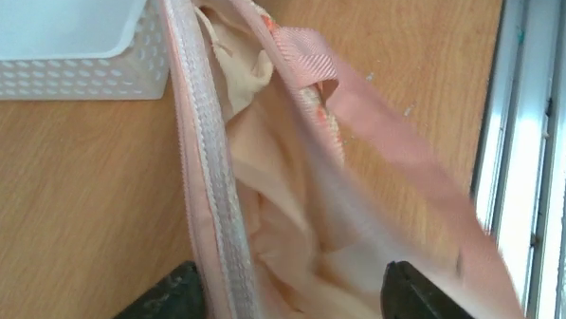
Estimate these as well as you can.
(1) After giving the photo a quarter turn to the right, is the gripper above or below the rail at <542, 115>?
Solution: above
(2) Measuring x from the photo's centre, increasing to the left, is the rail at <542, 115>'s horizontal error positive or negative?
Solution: negative
